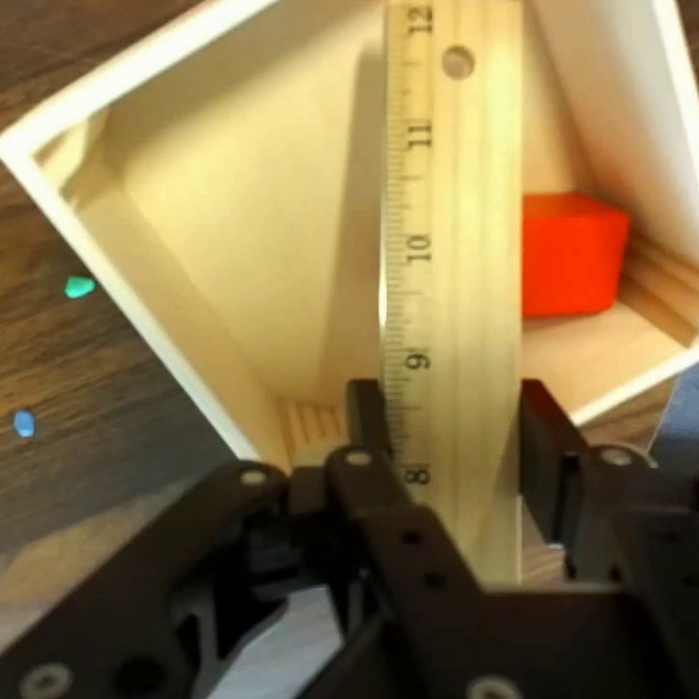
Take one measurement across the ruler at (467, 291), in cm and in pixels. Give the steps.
Actual span: about 3.0 cm
Edge pixels: (382, 291), (518, 291)
Span in pixels = 518 - 382 = 136 px
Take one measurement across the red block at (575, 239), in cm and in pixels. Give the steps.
Actual span: about 3.6 cm
Edge pixels: (575, 193), (575, 314)
Span in pixels = 314 - 193 = 121 px
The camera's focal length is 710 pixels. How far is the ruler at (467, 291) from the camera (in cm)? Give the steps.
Depth = focal length * actual span / span in pixels = 710 * 3.0 / 136 = 15.7 cm
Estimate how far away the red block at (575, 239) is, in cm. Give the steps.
Depth = focal length * actual span / span in pixels = 710 * 3.6 / 121 = 21.1 cm
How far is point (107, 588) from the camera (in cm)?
9.3
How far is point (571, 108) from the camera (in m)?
0.208
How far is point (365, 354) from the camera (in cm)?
23.7
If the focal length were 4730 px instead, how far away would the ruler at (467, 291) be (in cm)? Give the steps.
Depth = focal length * actual span / span in pixels = 4730 * 3.0 / 136 = 104.3 cm
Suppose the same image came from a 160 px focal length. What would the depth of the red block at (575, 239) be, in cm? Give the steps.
Depth = focal length * actual span / span in pixels = 160 * 3.6 / 121 = 4.8 cm
